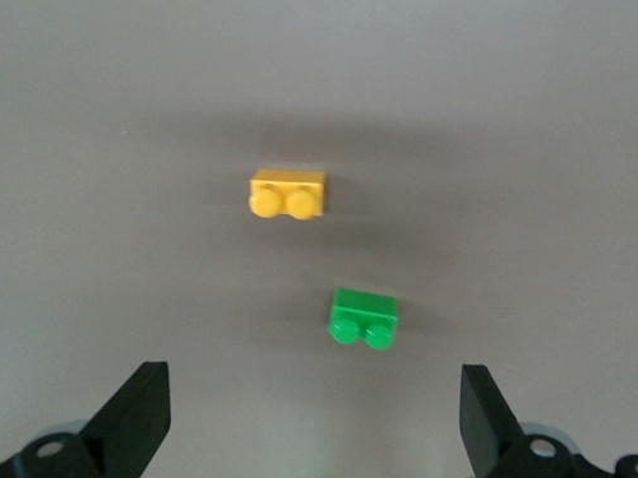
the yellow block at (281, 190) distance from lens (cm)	44.4
